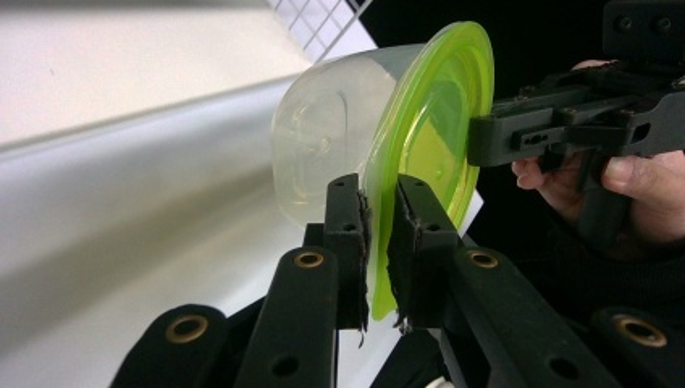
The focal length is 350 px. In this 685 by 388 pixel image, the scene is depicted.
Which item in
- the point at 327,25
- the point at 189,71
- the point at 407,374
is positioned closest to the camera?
the point at 189,71

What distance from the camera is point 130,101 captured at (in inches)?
8.83

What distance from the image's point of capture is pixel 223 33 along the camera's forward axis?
0.30 m

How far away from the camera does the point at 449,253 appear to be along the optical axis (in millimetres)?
75

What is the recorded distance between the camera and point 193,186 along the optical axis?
24.1cm

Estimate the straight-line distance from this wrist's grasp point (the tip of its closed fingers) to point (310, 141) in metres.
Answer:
0.06

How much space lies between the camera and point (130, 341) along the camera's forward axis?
0.598 feet

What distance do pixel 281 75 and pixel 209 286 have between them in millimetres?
205

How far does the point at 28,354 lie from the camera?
157mm

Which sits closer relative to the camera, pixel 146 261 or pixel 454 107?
pixel 454 107

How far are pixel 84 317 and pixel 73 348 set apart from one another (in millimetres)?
14

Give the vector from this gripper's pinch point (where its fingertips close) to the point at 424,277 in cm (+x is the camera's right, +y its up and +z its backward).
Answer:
(0.8, -1.1, 3.6)

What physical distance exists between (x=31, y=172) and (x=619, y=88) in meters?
0.31

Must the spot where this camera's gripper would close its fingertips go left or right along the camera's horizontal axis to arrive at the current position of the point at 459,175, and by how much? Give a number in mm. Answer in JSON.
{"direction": "right", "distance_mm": 50}

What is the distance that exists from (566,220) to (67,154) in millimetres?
333

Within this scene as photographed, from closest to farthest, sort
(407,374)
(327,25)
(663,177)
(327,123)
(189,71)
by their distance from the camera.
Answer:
1. (327,123)
2. (663,177)
3. (189,71)
4. (407,374)
5. (327,25)

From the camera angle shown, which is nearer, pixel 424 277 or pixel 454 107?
pixel 424 277

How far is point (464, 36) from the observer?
0.13 metres

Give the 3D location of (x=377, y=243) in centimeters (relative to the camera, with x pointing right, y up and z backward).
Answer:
(1.0, -1.5, -10.7)

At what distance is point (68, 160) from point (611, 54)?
0.32m

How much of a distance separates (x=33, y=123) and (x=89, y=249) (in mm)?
73

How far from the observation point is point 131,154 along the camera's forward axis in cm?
22.4

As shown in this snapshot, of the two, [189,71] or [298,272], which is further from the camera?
[189,71]

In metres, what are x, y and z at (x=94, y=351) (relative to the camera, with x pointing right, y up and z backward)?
(-0.123, -0.078, -0.172)

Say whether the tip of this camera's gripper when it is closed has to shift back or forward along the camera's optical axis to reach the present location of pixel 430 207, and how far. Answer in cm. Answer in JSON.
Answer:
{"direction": "back", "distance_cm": 2.8}

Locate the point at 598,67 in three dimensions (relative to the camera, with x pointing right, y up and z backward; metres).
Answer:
(0.146, 0.073, -0.199)

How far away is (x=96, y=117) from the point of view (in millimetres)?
207
